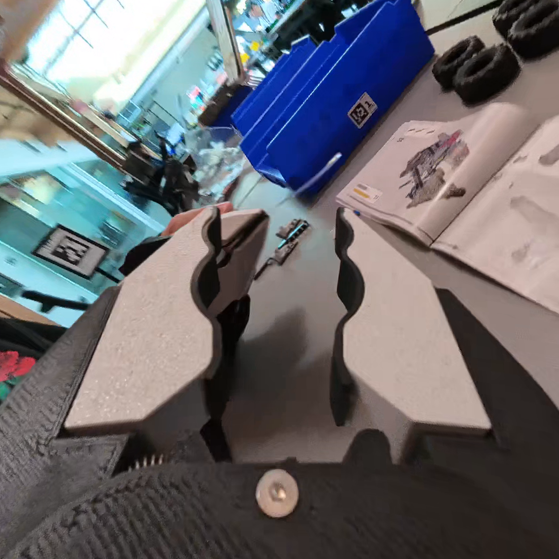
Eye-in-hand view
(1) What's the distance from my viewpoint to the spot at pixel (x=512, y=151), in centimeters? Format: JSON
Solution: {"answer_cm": 27.1}
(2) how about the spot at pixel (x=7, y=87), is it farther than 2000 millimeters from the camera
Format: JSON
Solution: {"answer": true}
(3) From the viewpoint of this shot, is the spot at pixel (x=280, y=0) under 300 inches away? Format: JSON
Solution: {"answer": true}
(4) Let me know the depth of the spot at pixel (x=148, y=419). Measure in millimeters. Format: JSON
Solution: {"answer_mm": 65}
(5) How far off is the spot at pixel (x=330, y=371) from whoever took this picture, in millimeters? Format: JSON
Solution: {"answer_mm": 299}
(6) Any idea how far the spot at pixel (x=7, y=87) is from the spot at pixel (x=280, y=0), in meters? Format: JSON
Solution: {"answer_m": 3.503}
